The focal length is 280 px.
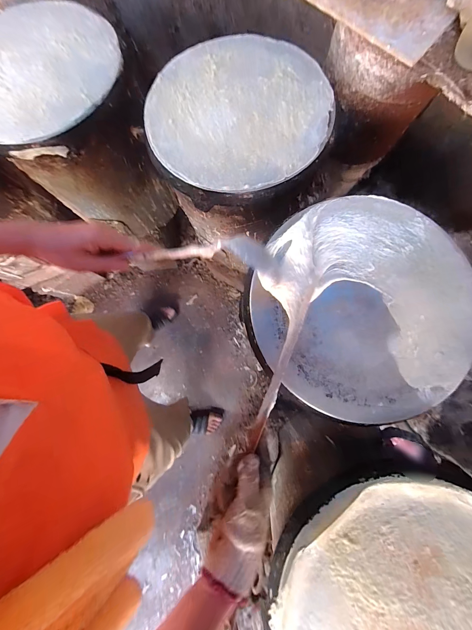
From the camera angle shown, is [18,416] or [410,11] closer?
[18,416]

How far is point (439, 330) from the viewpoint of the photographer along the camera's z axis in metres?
0.455

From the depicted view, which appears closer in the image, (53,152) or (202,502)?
(53,152)

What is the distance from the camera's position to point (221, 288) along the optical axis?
1300mm

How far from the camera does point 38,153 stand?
60.6cm

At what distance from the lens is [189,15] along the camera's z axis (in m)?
0.733

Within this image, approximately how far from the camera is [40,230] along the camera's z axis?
33.9 cm

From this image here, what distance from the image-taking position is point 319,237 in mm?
461

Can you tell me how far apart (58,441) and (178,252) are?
112.7cm

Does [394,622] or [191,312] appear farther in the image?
[191,312]

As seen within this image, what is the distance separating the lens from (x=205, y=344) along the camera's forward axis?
4.256 feet

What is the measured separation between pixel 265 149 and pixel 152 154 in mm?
225

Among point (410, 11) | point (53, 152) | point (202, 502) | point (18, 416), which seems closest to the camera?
point (18, 416)

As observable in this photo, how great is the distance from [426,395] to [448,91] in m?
0.524

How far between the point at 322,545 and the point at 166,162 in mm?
681

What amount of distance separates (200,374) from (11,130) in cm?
102.4

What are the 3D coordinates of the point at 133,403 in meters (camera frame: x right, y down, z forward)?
(-0.165, 0.138, 0.474)

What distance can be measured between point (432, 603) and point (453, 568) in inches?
2.02

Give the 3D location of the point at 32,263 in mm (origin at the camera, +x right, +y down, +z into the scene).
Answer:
(-682, -181, 948)

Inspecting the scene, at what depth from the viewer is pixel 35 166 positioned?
0.651 metres

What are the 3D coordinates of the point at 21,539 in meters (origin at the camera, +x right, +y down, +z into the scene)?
(-0.124, 0.127, 0.178)

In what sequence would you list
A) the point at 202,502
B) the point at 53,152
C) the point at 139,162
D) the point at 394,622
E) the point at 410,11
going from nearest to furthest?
1. the point at 394,622
2. the point at 410,11
3. the point at 53,152
4. the point at 139,162
5. the point at 202,502

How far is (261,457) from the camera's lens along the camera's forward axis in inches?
15.92
